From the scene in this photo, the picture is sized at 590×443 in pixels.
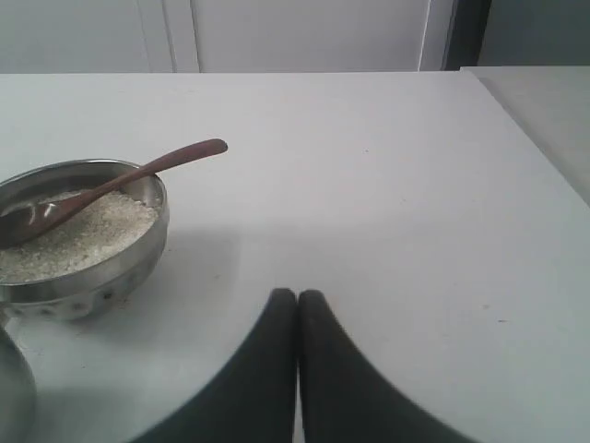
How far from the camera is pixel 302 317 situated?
9.2 centimetres

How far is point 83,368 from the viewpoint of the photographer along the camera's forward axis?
1.000 feet

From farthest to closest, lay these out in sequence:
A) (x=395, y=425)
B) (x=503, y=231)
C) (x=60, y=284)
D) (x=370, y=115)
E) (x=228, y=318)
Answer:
1. (x=370, y=115)
2. (x=503, y=231)
3. (x=228, y=318)
4. (x=60, y=284)
5. (x=395, y=425)

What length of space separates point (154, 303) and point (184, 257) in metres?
0.053

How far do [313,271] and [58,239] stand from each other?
0.648 feet

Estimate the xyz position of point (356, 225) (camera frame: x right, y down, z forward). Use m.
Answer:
(0.060, 0.023, 0.435)

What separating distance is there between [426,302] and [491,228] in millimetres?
126

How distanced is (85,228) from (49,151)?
252mm

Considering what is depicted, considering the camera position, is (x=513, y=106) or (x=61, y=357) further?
(x=513, y=106)

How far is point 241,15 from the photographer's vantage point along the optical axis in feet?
3.233

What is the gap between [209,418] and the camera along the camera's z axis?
0.200 feet

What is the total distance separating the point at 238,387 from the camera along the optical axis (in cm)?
7.0

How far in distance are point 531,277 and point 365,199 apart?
0.166 meters

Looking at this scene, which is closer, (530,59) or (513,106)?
(513,106)

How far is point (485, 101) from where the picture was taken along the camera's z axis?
686 mm

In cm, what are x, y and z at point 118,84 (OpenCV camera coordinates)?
(-27.9, -18.6, 72.8)

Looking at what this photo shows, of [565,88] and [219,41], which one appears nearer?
[565,88]

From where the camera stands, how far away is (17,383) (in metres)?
0.250

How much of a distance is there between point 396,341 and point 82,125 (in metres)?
0.494

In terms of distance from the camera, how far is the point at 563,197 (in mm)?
477

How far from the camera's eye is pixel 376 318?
343mm

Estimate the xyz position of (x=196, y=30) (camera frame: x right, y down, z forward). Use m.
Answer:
(-0.210, -0.369, 0.990)

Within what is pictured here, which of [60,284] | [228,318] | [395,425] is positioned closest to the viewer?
[395,425]
